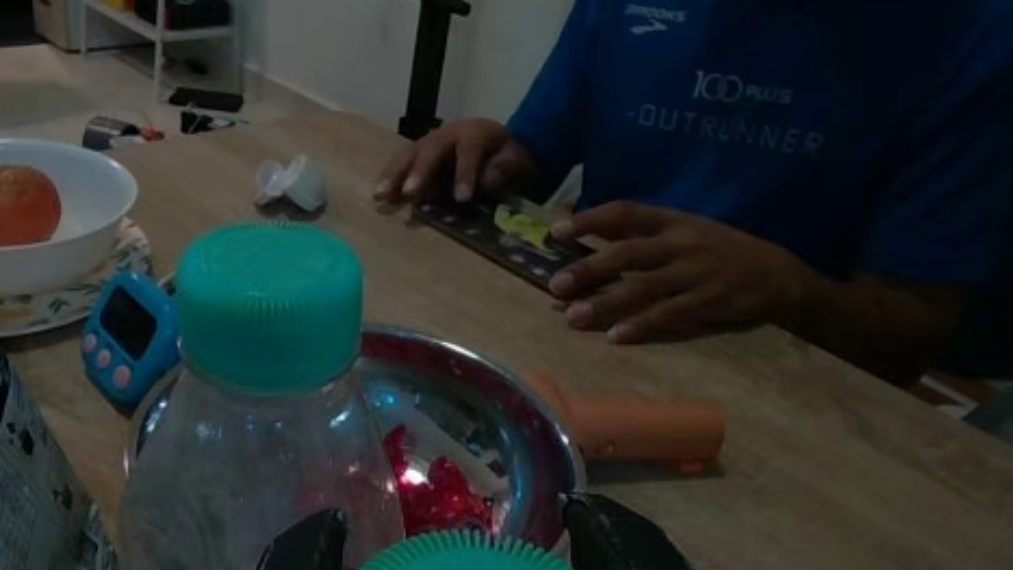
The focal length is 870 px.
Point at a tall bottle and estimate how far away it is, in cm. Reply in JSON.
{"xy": [265, 430], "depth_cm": 13.5}
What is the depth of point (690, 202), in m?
0.753
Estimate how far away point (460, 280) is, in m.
0.583
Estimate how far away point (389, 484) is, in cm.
15.2
